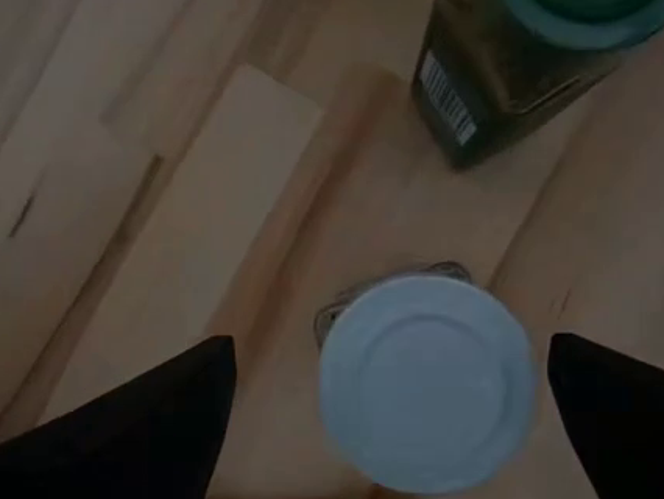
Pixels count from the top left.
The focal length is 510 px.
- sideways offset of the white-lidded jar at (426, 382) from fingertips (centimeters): 0.4 to the right
